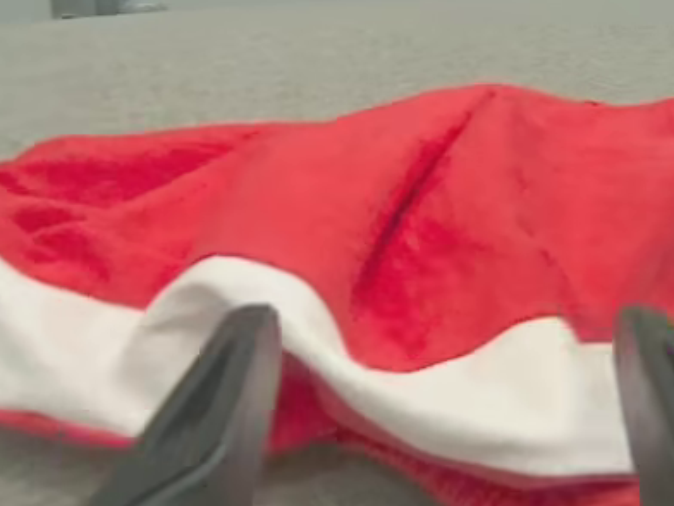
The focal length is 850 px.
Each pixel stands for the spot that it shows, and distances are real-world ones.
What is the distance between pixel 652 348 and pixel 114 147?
16.4 cm

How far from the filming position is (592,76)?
0.357 meters

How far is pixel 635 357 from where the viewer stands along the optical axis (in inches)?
3.67

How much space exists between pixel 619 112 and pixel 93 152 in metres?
0.160

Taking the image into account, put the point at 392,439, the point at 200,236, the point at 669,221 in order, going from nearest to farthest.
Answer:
1. the point at 392,439
2. the point at 200,236
3. the point at 669,221

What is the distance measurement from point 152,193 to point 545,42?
250 millimetres

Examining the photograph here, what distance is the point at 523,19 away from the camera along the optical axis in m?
0.409

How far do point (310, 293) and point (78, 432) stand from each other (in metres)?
0.053

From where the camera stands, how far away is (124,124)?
0.293m

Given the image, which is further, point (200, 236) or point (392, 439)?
point (200, 236)

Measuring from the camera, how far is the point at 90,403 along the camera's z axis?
0.540ft

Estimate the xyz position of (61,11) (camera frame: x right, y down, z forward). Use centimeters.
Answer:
(-20.8, -18.4, 66.8)

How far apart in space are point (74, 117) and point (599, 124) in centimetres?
17.3

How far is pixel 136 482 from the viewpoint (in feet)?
0.258

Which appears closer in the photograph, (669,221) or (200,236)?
(200,236)

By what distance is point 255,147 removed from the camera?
207 millimetres

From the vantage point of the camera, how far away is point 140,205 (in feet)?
0.632

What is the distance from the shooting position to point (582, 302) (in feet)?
0.593

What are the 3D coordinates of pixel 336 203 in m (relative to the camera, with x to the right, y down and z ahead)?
(0.000, -0.010, 0.179)

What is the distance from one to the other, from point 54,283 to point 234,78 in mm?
164

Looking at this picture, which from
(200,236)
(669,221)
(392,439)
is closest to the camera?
(392,439)

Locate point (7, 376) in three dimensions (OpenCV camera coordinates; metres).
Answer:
(-0.064, 0.024, 0.170)

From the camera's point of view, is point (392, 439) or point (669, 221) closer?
point (392, 439)
